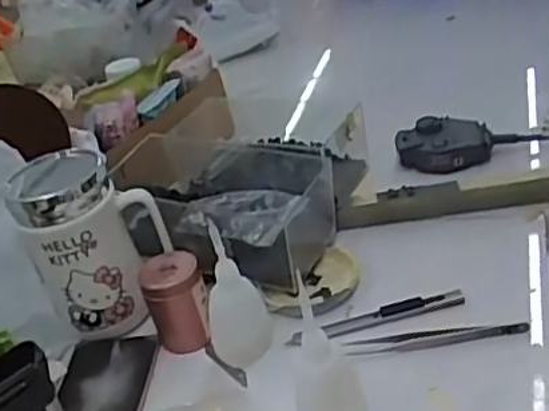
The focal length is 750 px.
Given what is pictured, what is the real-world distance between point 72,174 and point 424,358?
0.978 ft

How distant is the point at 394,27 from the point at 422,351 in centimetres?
71.3

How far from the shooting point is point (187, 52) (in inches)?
32.74

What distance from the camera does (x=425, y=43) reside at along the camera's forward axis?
1103 mm

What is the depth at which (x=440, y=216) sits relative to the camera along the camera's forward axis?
64.1cm

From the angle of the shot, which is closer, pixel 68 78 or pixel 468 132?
pixel 468 132

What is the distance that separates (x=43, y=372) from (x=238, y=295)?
14.0 cm

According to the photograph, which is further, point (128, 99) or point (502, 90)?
point (502, 90)

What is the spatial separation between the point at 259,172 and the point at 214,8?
1.710 ft

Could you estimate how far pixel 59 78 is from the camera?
904mm

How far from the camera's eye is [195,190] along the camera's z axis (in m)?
0.706

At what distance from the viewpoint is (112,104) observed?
757 millimetres

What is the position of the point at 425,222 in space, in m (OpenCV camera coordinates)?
(0.130, 0.014, 0.643)

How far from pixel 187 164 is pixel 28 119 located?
0.189m

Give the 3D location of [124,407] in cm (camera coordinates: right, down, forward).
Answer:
(-10.4, 14.1, 52.2)

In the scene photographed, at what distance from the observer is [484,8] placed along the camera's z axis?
1.181 m

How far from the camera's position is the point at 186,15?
1.254 m

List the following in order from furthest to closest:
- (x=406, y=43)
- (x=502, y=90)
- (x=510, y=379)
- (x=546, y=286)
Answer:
(x=502, y=90) → (x=406, y=43) → (x=546, y=286) → (x=510, y=379)

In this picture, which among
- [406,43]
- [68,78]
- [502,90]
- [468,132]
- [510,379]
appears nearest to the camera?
[510,379]

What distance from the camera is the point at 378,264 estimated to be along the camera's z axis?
597 mm

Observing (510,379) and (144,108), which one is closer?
(510,379)

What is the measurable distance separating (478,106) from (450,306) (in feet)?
2.584

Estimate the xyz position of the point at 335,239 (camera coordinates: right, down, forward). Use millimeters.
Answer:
(53, 29, 641)
